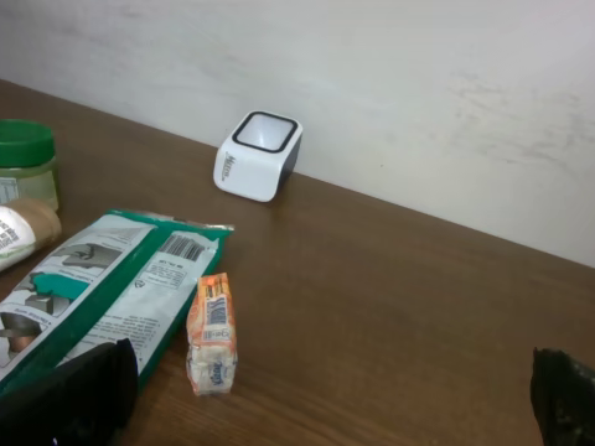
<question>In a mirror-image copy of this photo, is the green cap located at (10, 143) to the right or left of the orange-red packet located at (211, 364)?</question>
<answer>right</answer>
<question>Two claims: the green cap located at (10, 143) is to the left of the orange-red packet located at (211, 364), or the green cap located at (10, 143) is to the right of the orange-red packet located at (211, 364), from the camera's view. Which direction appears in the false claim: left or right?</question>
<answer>right</answer>
